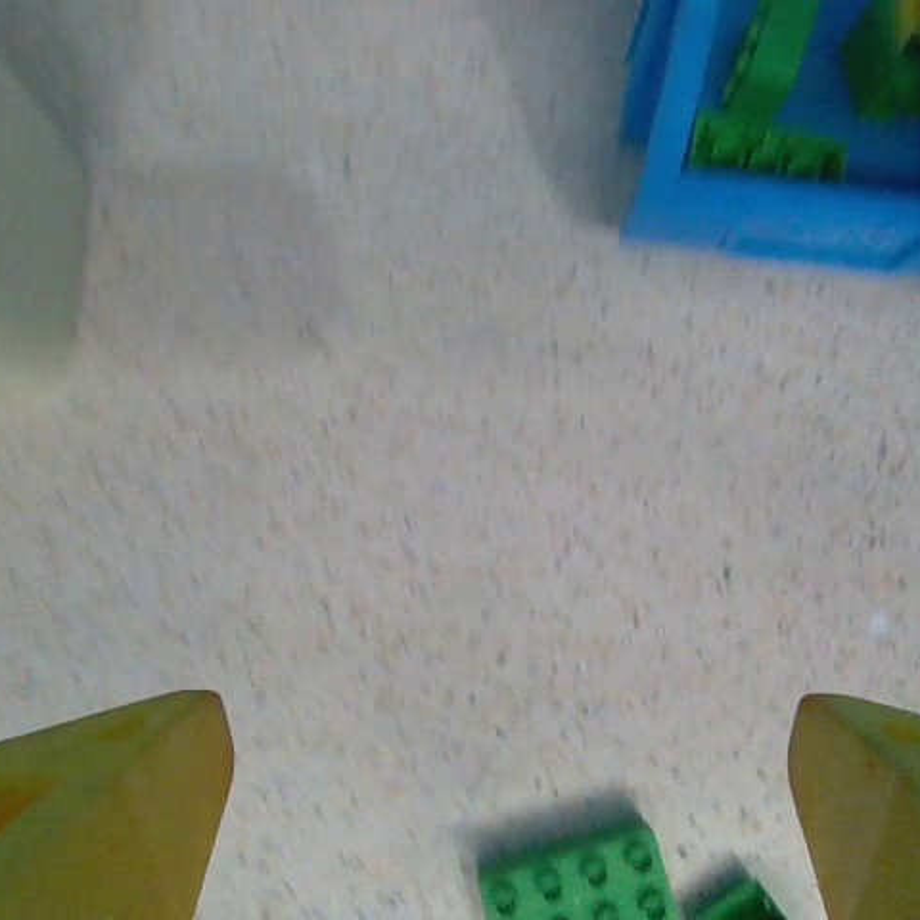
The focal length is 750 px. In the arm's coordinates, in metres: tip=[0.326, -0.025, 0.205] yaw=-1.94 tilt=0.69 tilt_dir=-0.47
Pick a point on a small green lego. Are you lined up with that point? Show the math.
Small green lego: pixel (729, 142)
Where the gripper would land, going straight down: (467, 658)
Offset right in the picture ≈ 0.104 m
Offset up in the picture ≈ 0.205 m
Picture right, in the arm's axes = (cos(yaw), sin(yaw)) = (cos(-1.94), sin(-1.94)) = (-0.361, -0.933)
Picture up, in the arm's axes = (-sin(yaw), cos(yaw)) = (0.933, -0.361)
Move = offset right * picture right + offset up * picture up = 0.104 * (-0.361, -0.933) + 0.205 * (0.933, -0.361) = (0.154, -0.171) m
New position = tip + move = (0.326, -0.025) + (0.154, -0.171) = (0.480, -0.196) m
Length of the move = sqrt(0.154^2 + (-0.171)^2) = 0.230 m
Lined up (within 0.02 m)? 0.230 >= 0.02, so no
